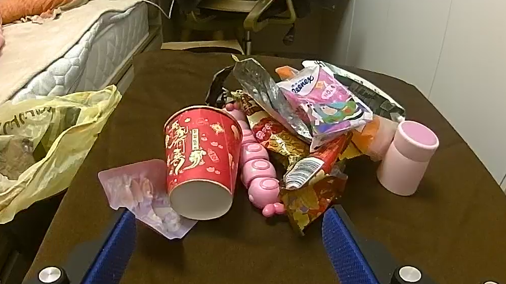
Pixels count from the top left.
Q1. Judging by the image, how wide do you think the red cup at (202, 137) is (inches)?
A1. The red cup at (202, 137) is approximately 2.3 inches in width.

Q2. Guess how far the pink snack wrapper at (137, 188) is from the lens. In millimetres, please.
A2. Along the camera's viewing axis, the pink snack wrapper at (137, 188) is 234 millimetres out.

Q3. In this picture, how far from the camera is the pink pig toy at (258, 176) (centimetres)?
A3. The distance between the lens and the pink pig toy at (258, 176) is 27.6 centimetres.

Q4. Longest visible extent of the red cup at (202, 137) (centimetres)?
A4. At full length, the red cup at (202, 137) measures close to 10.0 centimetres.

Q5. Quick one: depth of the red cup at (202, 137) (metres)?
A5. Looking through the camera, the red cup at (202, 137) is about 0.253 metres away.

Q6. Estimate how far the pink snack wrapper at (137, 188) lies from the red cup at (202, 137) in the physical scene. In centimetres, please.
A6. The red cup at (202, 137) and the pink snack wrapper at (137, 188) are 6.6 centimetres apart.

